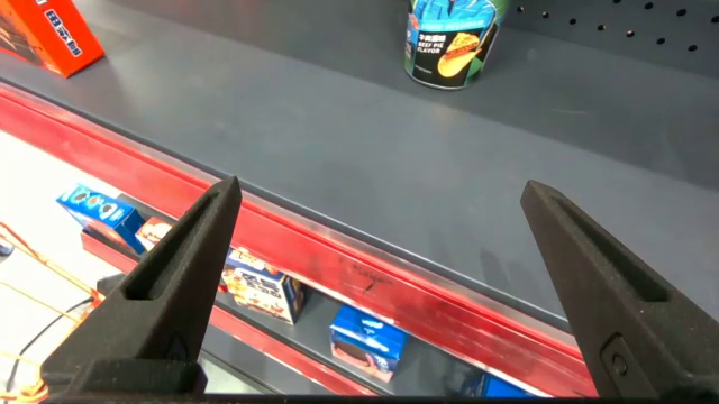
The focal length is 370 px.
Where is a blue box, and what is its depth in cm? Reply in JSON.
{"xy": [367, 342], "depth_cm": 43.0}
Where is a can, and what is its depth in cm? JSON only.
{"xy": [453, 26], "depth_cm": 28.1}
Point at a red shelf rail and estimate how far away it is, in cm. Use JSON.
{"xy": [480, 330], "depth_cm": 23.2}
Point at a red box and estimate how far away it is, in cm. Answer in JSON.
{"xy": [46, 34], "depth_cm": 28.7}
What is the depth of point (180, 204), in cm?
28.1
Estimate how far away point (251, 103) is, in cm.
30.7
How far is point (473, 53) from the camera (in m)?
0.301
